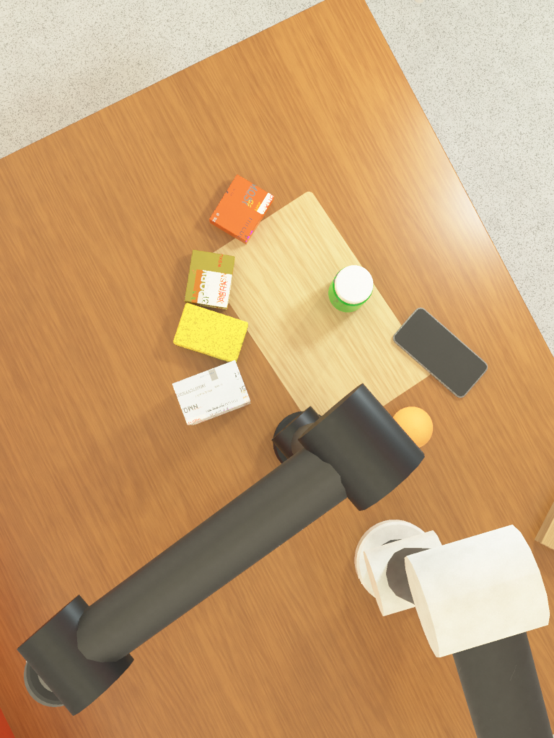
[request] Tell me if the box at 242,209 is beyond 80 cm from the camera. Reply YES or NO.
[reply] YES
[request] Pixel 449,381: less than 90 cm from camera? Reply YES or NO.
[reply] NO
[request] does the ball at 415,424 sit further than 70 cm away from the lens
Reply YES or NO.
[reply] YES
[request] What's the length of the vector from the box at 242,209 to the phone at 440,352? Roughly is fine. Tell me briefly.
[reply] The distance separating the box at 242,209 and the phone at 440,352 is roughly 40 cm.
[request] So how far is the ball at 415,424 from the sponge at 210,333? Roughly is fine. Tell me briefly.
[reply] The ball at 415,424 and the sponge at 210,333 sit about 35 cm from each other.
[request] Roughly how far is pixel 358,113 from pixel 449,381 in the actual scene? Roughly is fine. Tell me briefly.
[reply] distance from pixel 358,113 to pixel 449,381 is roughly 47 cm
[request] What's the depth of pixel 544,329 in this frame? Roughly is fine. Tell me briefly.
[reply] From the viewpoint of this photo, pixel 544,329 is 228 cm away.
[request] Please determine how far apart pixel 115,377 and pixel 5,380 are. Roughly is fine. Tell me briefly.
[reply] Straight-line distance, pixel 115,377 to pixel 5,380: 18 cm.
